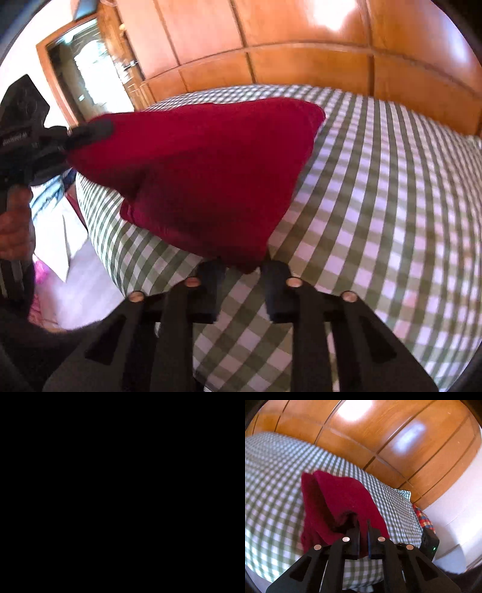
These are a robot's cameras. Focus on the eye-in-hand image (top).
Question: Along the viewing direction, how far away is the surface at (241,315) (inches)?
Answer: Its depth is about 5.0 inches.

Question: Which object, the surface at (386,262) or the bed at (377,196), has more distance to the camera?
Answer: The bed at (377,196).

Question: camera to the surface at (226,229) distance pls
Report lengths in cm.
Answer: It's roughly 12.8 centimeters from the lens.

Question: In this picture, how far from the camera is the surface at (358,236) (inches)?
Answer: The camera is 5.7 inches from the surface at (358,236).

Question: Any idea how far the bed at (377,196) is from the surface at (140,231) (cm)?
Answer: Roughly 29.4 centimeters.

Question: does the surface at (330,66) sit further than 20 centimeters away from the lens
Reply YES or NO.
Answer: YES.

